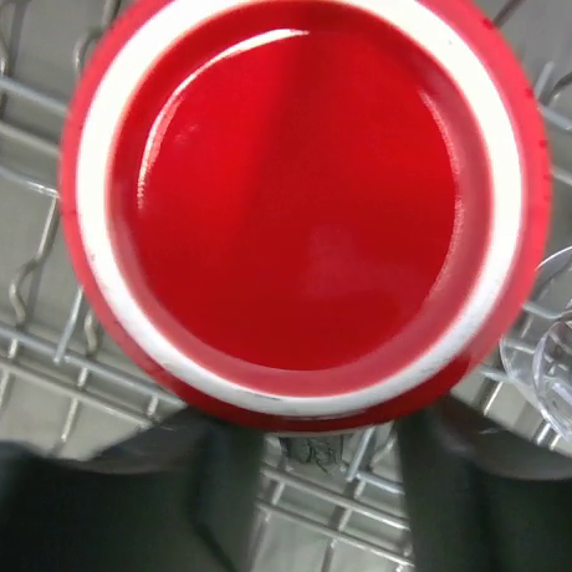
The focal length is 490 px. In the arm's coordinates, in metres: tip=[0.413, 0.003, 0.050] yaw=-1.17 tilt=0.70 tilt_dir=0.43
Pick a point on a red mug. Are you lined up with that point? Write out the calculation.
Red mug: at (304, 183)
Where the gripper would land, going straight down: (329, 361)
Error right in the image ≈ -0.003 m
Error up in the image ≈ 0.050 m
Image right, in the arm's axes = (cos(yaw), sin(yaw)) = (cos(-1.17), sin(-1.17)) = (0.390, -0.921)
Image up, in the arm's axes = (-sin(yaw), cos(yaw)) = (0.921, 0.390)
Move = error right × image right + error up × image up = -0.003 × (0.390, -0.921) + 0.050 × (0.921, 0.390) = (0.045, 0.022) m
Target = tip + move = (0.413, 0.003) + (0.045, 0.022) = (0.458, 0.025) m
Length of the move = √(0.045² + 0.022²) = 0.050 m
Lined up (within 0.02 m)? 0.050 ≥ 0.02, so no
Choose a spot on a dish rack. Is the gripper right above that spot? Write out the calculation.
Dish rack: at (23, 367)
Where the gripper would land, going straight down: (329, 361)
Error right in the image ≈ -0.121 m
Error up in the image ≈ -0.014 m
Image right, in the arm's axes = (cos(yaw), sin(yaw)) = (cos(-1.17), sin(-1.17)) = (0.390, -0.921)
Image up, in the arm's axes = (-sin(yaw), cos(yaw)) = (0.921, 0.390)
Move = error right × image right + error up × image up = -0.121 × (0.390, -0.921) + (-0.014) × (0.921, 0.390) = (-0.060, 0.106) m
Target = tip + move = (0.413, 0.003) + (-0.060, 0.106) = (0.353, 0.109) m
Length of the move = √((-0.060)² + 0.106²) = 0.122 m
Lined up (within 0.02 m)? 0.122 ≥ 0.02, so no
